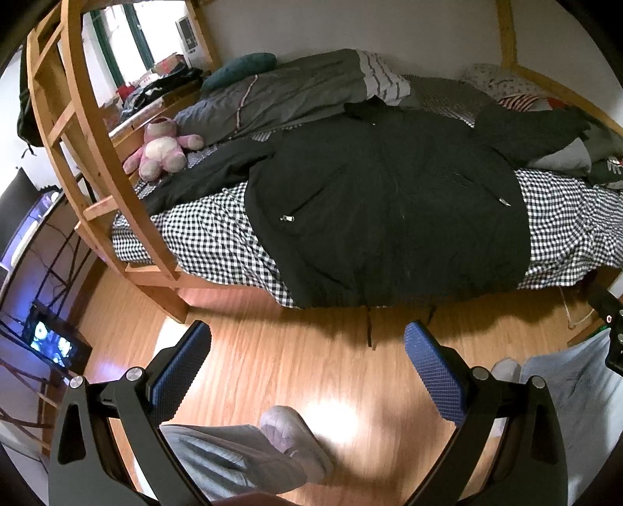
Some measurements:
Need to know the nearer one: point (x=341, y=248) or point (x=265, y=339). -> point (x=341, y=248)
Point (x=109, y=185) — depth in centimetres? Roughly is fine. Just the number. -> 36
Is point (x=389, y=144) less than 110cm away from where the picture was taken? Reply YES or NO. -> YES
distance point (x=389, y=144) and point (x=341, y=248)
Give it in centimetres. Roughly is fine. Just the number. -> 26
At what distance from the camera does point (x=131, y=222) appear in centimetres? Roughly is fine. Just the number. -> 42
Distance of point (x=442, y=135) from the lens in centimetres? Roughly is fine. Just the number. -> 44
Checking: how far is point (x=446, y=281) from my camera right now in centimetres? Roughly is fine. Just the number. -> 36
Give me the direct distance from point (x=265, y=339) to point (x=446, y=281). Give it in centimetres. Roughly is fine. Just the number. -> 61
